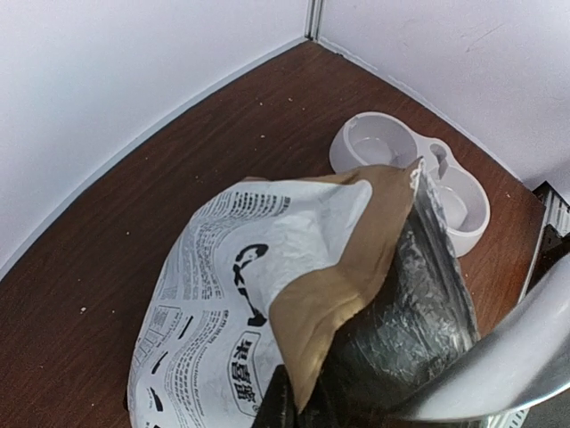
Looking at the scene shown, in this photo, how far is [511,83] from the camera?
45.6 cm

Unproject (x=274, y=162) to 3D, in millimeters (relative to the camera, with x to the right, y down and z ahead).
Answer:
(-30, -100, 493)

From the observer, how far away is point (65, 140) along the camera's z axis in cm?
38.2

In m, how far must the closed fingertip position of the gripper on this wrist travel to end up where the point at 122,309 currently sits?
0.38

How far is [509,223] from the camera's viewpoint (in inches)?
18.94

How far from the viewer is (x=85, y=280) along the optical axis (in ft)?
1.25

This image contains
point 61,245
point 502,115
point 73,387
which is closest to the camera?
point 73,387

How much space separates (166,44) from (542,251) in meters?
0.81

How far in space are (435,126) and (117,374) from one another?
730mm

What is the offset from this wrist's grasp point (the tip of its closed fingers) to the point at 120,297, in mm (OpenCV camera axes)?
(-250, 55, 284)

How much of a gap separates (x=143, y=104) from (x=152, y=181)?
154mm

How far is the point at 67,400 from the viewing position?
299 mm

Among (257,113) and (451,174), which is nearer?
(451,174)

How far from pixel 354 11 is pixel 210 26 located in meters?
0.35

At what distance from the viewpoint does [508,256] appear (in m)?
0.45

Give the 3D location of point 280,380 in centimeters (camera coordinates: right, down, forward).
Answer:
(-0.4, 4.6, 7.9)

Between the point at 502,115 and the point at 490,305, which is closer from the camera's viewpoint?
the point at 490,305

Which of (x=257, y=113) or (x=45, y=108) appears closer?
(x=45, y=108)

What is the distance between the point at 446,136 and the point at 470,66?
0.17 metres

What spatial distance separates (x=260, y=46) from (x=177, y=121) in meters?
0.28

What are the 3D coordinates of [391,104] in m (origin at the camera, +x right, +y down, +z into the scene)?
(0.211, -0.252, 0.584)

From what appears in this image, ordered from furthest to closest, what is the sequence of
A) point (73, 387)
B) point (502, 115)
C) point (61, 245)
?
point (502, 115), point (61, 245), point (73, 387)

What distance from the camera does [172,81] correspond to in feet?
1.62

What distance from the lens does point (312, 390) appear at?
73 millimetres

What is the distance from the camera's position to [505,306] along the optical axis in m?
0.41

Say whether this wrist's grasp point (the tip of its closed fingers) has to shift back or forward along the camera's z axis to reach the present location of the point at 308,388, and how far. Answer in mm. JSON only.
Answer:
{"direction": "back", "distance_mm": 17}

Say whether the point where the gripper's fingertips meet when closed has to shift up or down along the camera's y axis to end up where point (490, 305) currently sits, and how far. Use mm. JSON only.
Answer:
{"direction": "down", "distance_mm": 83}
